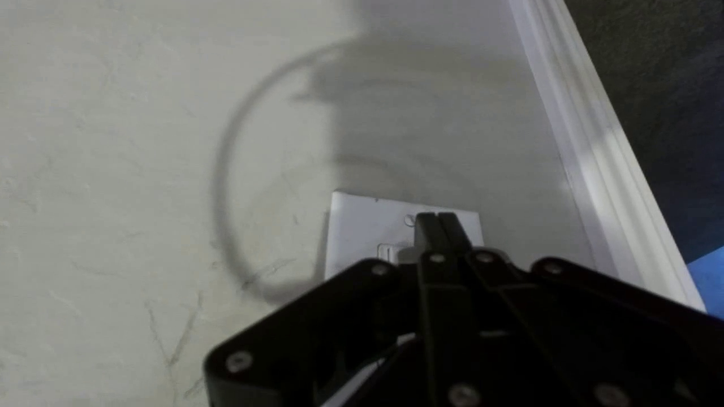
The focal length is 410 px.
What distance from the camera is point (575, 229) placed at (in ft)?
0.77

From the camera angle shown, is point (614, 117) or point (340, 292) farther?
point (614, 117)

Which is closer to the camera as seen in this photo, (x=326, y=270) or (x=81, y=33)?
(x=326, y=270)

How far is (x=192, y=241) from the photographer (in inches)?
7.52

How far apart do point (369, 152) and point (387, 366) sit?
6.39 inches

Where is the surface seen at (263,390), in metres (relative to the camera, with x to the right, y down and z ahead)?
(-0.021, 0.038, 0.084)

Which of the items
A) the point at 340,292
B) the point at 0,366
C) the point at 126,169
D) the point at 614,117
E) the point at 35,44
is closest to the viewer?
the point at 340,292

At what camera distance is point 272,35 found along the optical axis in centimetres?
27.2

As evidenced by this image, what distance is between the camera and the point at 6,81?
21.7 centimetres

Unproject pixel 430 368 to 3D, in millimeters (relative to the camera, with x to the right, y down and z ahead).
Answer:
(12, 30, 75)

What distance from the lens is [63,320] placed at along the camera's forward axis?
165 millimetres

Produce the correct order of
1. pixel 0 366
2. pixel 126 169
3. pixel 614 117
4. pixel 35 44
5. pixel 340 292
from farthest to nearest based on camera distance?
pixel 614 117 > pixel 35 44 > pixel 126 169 > pixel 0 366 > pixel 340 292

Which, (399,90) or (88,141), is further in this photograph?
(399,90)

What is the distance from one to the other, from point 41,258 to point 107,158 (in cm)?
5.5

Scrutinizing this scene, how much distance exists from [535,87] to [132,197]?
262 mm

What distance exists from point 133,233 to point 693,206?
1.73m

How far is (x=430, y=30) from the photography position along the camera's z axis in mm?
306

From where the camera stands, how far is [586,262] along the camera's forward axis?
223 millimetres

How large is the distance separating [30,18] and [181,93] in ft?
0.34

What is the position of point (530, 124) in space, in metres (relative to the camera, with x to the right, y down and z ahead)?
(0.109, -0.053, 0.272)

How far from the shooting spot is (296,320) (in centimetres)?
9.8

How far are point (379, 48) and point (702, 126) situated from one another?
147.7 cm

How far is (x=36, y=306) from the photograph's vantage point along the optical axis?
16.6 centimetres
